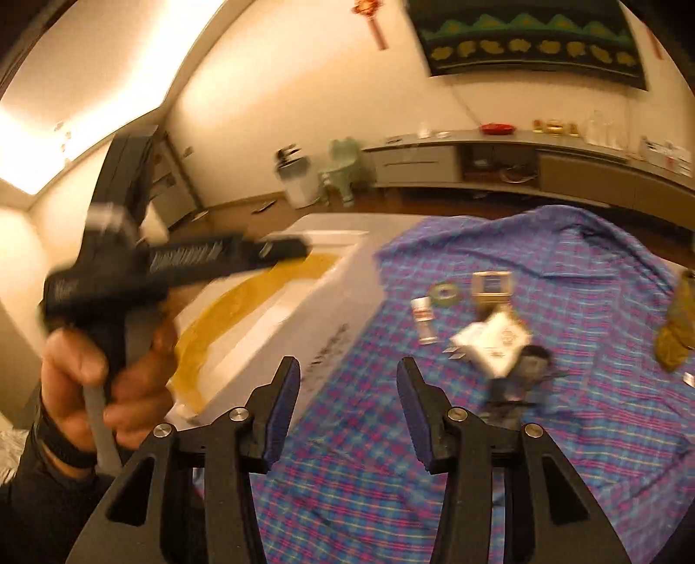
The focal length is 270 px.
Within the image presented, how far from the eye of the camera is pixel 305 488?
21.8cm

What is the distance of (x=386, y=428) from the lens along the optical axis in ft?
0.862

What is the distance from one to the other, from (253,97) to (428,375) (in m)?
3.002

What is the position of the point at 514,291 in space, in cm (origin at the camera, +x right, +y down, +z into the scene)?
(24.7, -0.4, 34.2)

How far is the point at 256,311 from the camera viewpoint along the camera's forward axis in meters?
0.488

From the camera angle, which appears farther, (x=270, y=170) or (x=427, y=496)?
(x=270, y=170)

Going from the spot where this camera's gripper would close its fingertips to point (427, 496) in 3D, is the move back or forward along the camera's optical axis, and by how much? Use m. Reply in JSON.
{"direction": "forward", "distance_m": 0.054}

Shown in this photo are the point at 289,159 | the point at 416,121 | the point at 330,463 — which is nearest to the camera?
the point at 330,463

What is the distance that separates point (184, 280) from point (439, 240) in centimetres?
43.7

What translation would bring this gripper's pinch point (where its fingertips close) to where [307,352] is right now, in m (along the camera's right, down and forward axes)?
(-0.046, 0.029, 0.165)

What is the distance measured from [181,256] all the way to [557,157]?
1.482 metres

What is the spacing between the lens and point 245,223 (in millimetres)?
2756

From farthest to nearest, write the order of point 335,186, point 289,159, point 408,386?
point 289,159 → point 335,186 → point 408,386

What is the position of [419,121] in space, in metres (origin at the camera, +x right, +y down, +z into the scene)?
(0.497, -1.188, 1.512)

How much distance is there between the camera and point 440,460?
0.208 ft

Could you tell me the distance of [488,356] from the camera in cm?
25.2

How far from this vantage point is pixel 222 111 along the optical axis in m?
2.476

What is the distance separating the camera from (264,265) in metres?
0.155

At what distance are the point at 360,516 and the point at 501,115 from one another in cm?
186.2

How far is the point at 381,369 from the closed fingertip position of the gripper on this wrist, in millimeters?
210

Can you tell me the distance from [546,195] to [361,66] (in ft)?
4.926

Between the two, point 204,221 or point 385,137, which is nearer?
point 385,137

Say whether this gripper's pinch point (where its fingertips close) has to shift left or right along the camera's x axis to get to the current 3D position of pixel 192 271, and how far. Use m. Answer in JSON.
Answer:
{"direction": "left", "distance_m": 0.074}

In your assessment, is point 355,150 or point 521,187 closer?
point 521,187

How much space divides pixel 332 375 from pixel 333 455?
0.115 meters

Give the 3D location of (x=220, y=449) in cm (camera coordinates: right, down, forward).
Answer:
(-3.7, 4.5, 6.1)

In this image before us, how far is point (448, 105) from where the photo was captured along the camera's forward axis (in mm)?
1310
